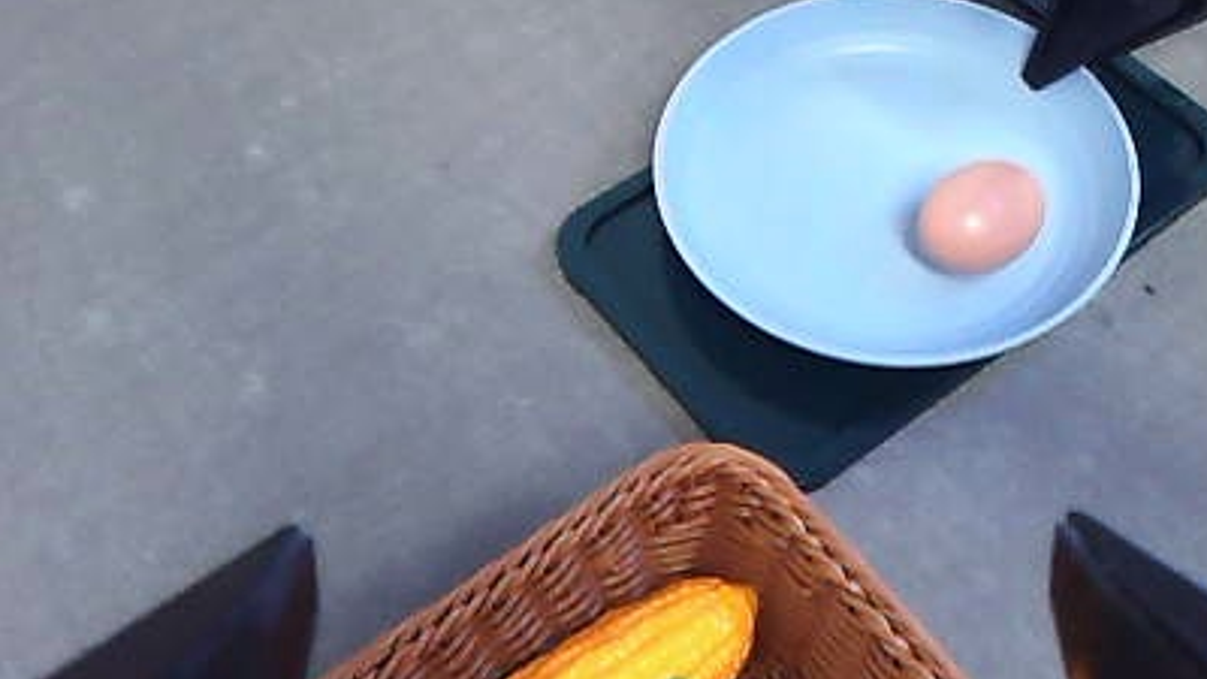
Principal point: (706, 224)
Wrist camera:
**Camera-frame coordinates of the egg (x right, y up, z backward), in centimeters?**
11.4, 0.2, -56.9

